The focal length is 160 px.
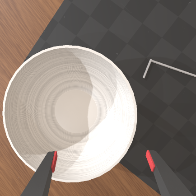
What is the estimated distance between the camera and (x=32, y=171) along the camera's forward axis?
0.267 metres

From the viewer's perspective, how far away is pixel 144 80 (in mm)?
251

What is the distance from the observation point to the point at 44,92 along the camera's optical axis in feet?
0.817

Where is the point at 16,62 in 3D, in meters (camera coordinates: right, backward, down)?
(-0.139, -0.266, -0.060)

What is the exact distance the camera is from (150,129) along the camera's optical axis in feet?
0.823

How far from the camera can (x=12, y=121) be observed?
0.216 m

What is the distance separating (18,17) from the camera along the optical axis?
10.42 inches

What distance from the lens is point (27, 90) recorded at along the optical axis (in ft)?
0.758

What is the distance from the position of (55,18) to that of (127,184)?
29.6cm

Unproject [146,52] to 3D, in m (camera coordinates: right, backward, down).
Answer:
(0.073, -0.250, -0.069)

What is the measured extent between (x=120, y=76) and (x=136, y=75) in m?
0.064

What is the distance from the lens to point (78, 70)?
0.784ft

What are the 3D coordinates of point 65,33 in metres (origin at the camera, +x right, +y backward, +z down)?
(-0.053, -0.259, -0.104)

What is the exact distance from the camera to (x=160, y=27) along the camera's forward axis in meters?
0.248
